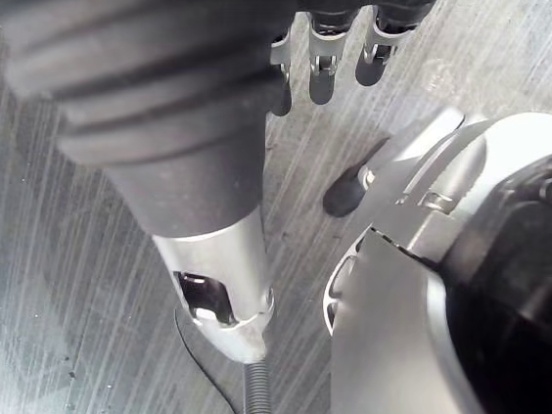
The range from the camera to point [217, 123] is 4.8 cm.
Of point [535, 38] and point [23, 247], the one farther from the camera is point [23, 247].
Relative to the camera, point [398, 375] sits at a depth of 7.6 cm.
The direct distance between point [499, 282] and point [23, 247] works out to 99.9 cm.
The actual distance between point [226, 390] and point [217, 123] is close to 84.3 cm.
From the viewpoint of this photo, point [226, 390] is 73.6 cm away.
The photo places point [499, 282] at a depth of 9.2 cm.
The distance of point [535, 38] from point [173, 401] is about 109.1 cm.
